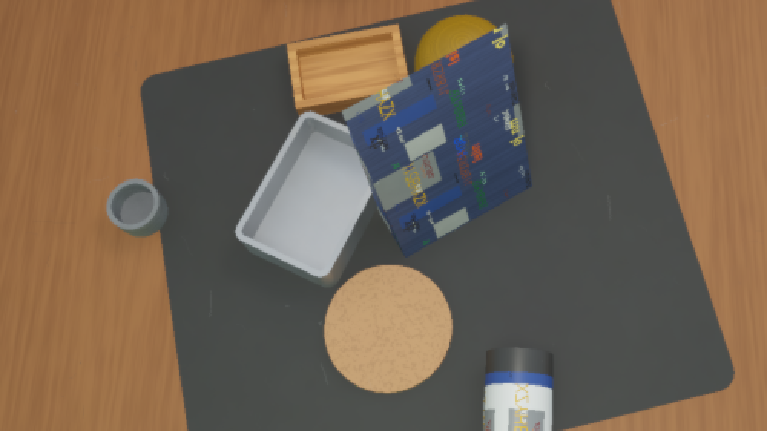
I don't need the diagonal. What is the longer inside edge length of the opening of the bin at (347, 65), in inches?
3
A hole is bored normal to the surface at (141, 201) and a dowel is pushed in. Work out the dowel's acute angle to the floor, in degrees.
89
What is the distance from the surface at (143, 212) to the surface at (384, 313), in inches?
7
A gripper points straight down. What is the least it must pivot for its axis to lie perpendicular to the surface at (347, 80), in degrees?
0
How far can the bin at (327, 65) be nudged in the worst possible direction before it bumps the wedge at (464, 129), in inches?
3
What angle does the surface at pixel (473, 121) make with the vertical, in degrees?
11
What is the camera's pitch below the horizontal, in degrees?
72
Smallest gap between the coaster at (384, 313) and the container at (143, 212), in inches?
5
